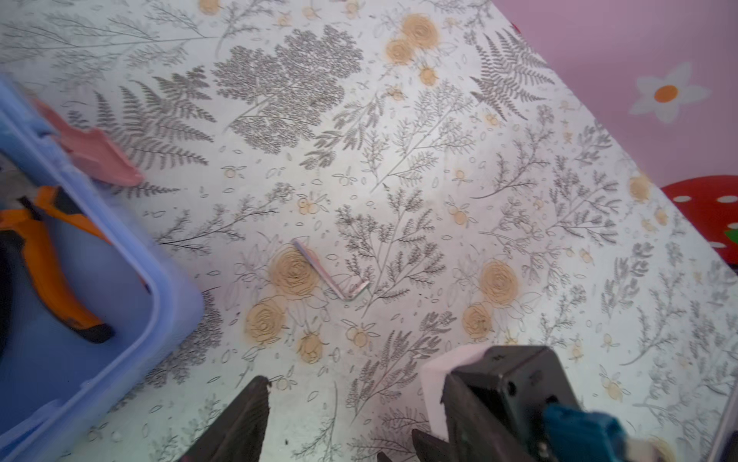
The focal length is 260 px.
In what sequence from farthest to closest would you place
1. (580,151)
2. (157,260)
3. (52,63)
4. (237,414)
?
1. (580,151)
2. (52,63)
3. (157,260)
4. (237,414)

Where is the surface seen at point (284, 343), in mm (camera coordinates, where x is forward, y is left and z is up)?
(194, 55, -71)

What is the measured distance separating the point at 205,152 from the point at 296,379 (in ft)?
0.601

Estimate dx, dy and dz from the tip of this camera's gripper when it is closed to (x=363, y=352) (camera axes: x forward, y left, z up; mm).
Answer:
(109, -4, -30)

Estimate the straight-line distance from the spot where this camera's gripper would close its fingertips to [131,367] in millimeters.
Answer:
101

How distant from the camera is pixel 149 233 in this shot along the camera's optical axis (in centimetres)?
19.2

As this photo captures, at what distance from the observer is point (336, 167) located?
9.15 inches

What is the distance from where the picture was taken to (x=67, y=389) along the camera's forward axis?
6.32 inches

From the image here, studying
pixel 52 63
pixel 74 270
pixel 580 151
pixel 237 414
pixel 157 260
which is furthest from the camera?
pixel 580 151

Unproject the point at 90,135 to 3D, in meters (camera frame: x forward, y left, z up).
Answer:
(0.184, 0.191, 0.071)

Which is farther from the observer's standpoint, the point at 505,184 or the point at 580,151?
the point at 580,151

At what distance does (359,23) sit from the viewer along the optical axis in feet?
0.899

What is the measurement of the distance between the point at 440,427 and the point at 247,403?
74 millimetres

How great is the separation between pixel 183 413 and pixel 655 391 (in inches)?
16.04

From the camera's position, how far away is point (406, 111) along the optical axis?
26.0 centimetres

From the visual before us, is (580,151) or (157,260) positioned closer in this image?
(157,260)

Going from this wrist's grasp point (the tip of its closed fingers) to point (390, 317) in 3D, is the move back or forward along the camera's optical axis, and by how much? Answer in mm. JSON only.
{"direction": "forward", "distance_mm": 118}

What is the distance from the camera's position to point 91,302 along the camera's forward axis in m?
0.173

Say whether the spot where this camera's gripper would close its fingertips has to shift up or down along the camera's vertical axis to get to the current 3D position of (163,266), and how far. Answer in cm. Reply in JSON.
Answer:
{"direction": "up", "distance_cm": 4.0}

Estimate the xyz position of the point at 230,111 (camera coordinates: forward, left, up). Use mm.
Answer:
(225, 112, 106)

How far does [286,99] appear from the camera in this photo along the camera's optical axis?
0.780 ft

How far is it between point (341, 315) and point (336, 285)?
23 mm

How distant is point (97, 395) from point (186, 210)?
126 mm

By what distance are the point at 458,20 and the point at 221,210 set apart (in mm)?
330

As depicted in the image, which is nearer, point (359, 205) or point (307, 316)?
point (307, 316)

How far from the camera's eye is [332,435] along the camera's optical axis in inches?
7.35

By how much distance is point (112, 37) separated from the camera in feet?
0.720
